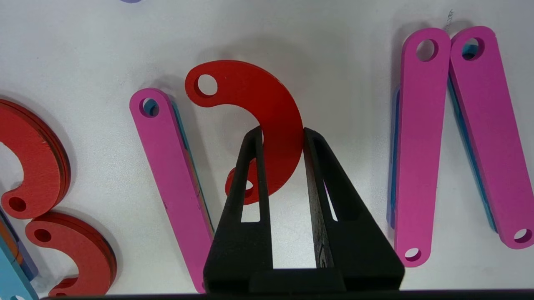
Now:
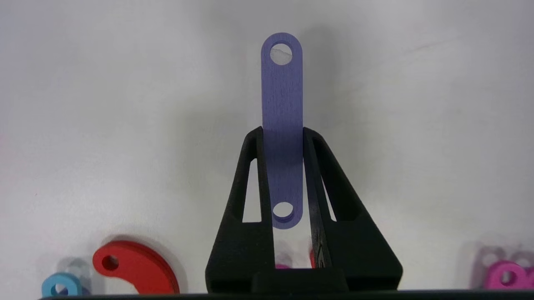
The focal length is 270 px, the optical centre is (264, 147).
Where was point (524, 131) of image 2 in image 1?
out of view
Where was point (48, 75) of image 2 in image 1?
out of view
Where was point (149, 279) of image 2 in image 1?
[16, 133]
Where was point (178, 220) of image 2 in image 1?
[29, 62]
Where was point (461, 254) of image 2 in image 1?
[376, 42]
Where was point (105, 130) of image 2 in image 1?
out of view
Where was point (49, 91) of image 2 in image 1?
out of view
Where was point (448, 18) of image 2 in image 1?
out of view
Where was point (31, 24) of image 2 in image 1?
out of view
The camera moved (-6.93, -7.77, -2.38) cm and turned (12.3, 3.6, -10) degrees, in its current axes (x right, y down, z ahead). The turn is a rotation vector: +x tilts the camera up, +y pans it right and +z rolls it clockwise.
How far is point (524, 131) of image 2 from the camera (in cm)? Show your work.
In image 1: out of view, so can't triangulate
Depth ≈ 15.4 cm
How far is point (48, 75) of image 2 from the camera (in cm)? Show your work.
In image 1: out of view, so can't triangulate
Depth ≈ 15.1 cm
